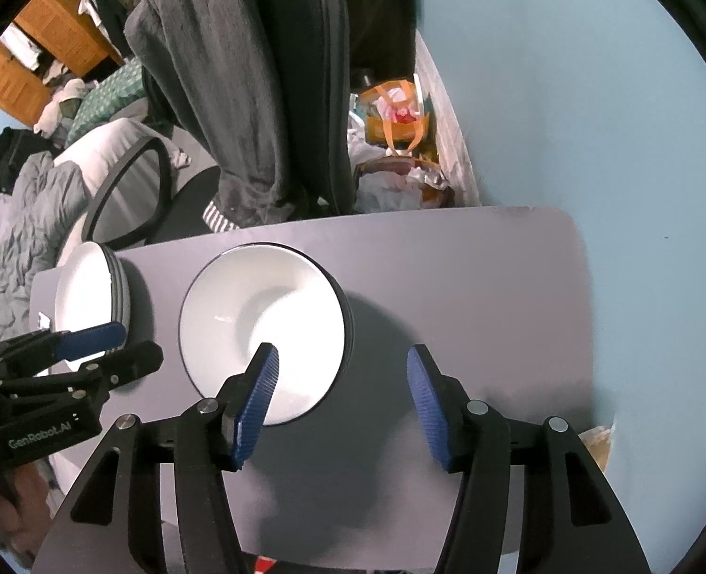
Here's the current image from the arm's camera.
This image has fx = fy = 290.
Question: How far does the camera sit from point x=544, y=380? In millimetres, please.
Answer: 209

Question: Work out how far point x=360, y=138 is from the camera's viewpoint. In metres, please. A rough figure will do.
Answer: 0.72

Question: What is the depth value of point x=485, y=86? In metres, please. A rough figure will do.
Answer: 0.35

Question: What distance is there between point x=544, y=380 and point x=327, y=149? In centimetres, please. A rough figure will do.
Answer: 28

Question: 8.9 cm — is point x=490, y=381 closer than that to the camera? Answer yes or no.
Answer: No

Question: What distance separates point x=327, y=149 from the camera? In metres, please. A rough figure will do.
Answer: 0.22

